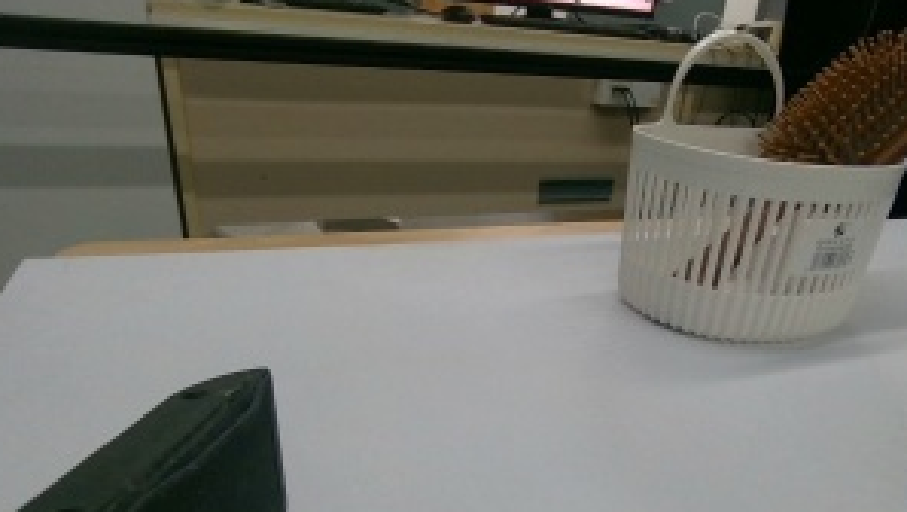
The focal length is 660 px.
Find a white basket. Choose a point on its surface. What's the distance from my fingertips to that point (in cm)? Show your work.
Where the fingertips would meet: pixel (583, 394), depth ~ 11.4 cm
White basket: pixel (753, 230), depth ~ 33.3 cm
Forward = object depth - fingertip depth = 33.3 - 11.4 = 21.9 cm
Right of the fingertips ~ 10.4 cm
Down from the fingertips ~ -6.9 cm
Distance = sqrt(forward**2 + right**2 + down**2) = sqrt(21.9**2 + 10.4**2 + (-6.9)**2) = 25.2 cm
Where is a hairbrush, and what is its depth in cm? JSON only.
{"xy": [875, 102], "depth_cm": 37.8}
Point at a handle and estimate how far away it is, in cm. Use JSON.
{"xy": [716, 38], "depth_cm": 39.5}
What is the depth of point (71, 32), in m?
0.883
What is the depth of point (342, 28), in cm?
125.6
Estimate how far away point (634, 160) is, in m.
0.370
